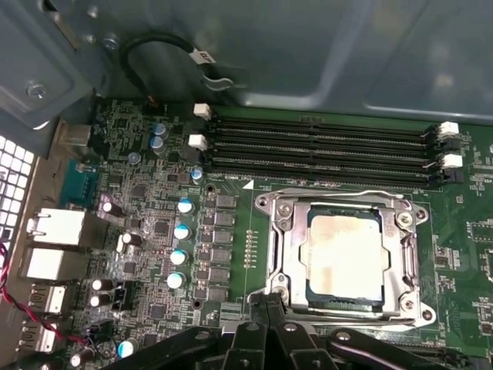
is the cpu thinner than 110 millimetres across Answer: yes
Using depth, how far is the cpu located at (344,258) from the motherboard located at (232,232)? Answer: roughly 64 millimetres
